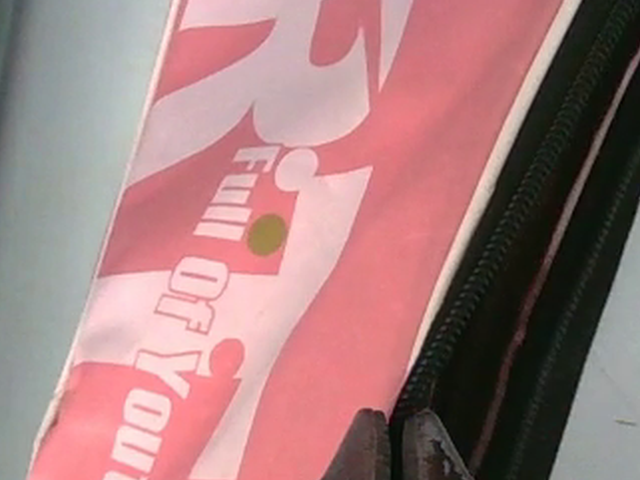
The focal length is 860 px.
camera range to the pink cover at pixel (306, 148) ... 234 millimeters
the spot at pixel (124, 383) depth from viewpoint ... 231 millimeters
the spot at pixel (389, 168) depth (from camera) ... 207 millimeters
camera range to the spot at pixel (206, 164) ... 256 millimeters
the spot at pixel (312, 168) depth from viewpoint ... 228 millimeters
range delta the spot at pixel (36, 72) minus the spot at pixel (276, 216) ... 107 millimeters
estimated depth of the spot at pixel (270, 56) ... 263 millimeters
